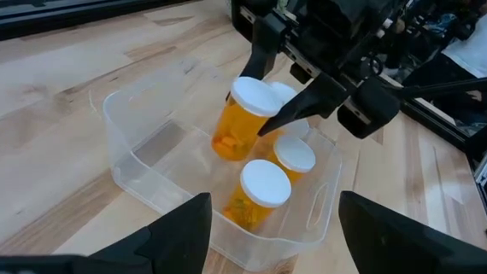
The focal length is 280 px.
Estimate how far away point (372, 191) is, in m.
0.41
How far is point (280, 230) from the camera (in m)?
0.29
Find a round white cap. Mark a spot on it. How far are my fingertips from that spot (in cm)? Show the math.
Where the fingertips would meet: pixel (278, 204), depth: about 11.0 cm
Round white cap: pixel (254, 95), depth: about 22.4 cm
Forward = object depth - fingertip depth = 22.4 - 11.0 = 11.4 cm
Right of the fingertips: about -0.9 cm
Down from the fingertips: about -6.8 cm
Distance = sqrt(forward^2 + right^2 + down^2) = sqrt(11.4^2 + (-0.9)^2 + (-6.8)^2) = 13.3 cm
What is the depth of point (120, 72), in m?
0.35
